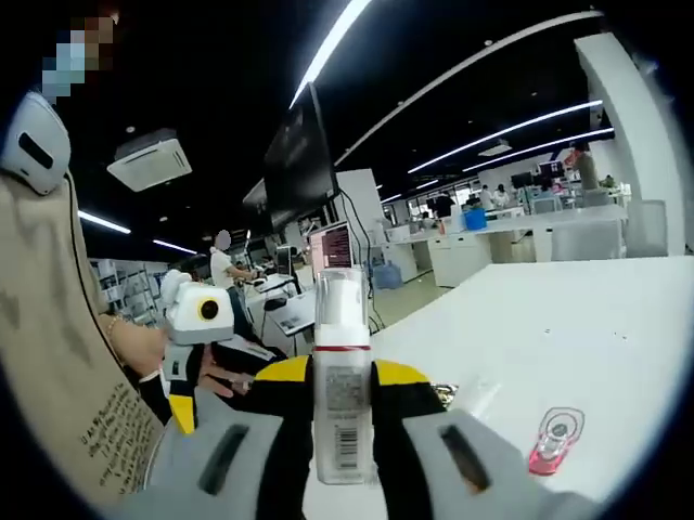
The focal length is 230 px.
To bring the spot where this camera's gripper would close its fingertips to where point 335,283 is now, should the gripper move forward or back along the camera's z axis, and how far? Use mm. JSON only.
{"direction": "back", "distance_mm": 18}

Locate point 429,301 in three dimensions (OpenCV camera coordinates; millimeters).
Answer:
(1051, 524, 2657)

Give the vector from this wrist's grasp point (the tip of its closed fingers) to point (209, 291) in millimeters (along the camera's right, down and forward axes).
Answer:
(-154, -21, 81)

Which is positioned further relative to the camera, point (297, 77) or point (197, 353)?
point (297, 77)

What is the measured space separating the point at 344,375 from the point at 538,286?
829 millimetres

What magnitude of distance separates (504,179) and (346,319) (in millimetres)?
6070

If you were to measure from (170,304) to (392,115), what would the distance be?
353.9 centimetres

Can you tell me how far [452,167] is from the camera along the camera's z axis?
4876 millimetres

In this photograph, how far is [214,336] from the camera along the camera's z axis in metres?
0.212

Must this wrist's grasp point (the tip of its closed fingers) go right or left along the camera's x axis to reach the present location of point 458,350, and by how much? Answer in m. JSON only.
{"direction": "right", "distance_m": 0.258}

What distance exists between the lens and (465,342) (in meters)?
0.480

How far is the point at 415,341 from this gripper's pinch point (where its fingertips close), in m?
0.514

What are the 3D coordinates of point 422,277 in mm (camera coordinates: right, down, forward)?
(1354, 323, 3832)

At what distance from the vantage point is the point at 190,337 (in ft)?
0.615

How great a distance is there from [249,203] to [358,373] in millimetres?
1799

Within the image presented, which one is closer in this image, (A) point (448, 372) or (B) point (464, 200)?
(A) point (448, 372)

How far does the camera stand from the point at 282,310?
31.40 inches

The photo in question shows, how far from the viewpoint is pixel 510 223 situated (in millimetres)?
2265

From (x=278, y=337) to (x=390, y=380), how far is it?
1964 millimetres

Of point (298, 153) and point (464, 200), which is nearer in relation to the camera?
point (298, 153)

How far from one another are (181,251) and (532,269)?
6192 mm

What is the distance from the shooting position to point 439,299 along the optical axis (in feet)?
2.707

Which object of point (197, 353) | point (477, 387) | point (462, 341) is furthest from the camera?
point (462, 341)

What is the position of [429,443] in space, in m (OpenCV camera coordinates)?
(0.024, 0.052, 0.045)

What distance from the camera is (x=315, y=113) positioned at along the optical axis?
49.4 cm

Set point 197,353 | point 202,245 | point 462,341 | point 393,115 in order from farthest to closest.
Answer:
point 202,245 > point 393,115 > point 462,341 > point 197,353

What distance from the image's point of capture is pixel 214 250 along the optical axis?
6.590ft
